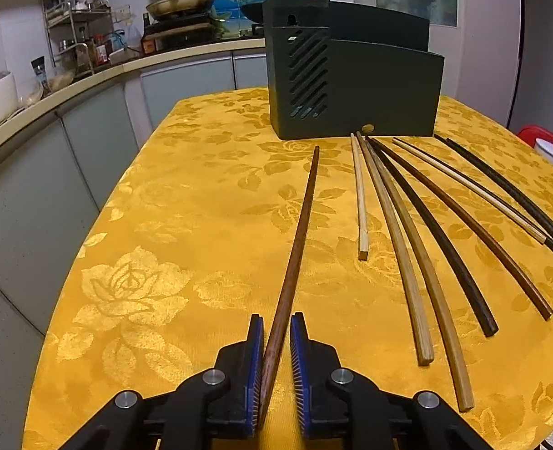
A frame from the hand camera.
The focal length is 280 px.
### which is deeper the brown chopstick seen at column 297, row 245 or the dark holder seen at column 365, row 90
The dark holder.

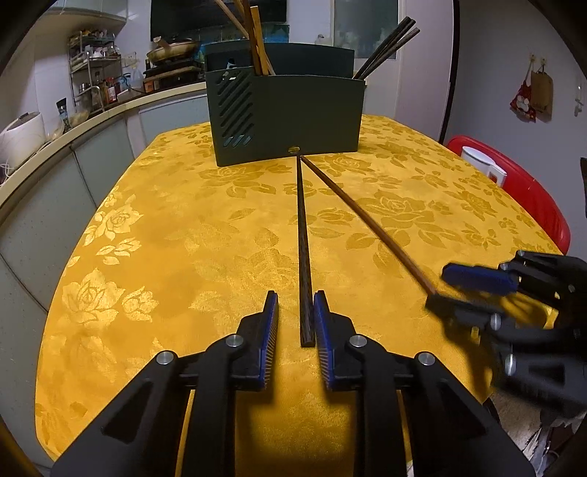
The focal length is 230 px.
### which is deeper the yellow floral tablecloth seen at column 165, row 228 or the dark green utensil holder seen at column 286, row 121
The dark green utensil holder.

